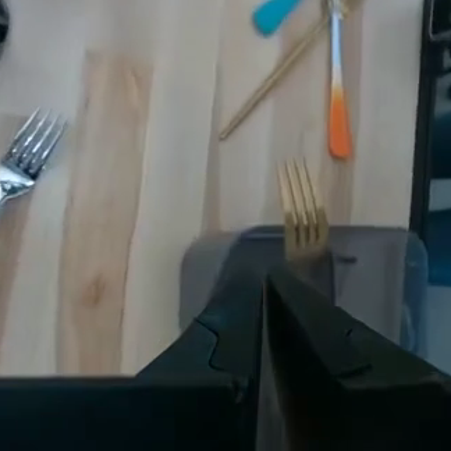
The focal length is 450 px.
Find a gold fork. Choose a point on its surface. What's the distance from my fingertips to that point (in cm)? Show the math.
Where the fingertips would meet: pixel (264, 283), depth ≈ 11.0 cm
Gold fork: pixel (299, 208), depth ≈ 23.5 cm
Forward = object depth - fingertip depth = 23.5 - 11.0 = 12.5 cm
Right of the fingertips ≈ 3.0 cm
Down from the fingertips ≈ -1.7 cm
Total distance = √(forward² + right² + down²) = √(12.5² + 3.0² + (-1.7)²) = 13.0 cm
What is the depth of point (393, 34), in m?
0.375
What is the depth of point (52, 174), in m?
0.264
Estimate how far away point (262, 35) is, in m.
0.323
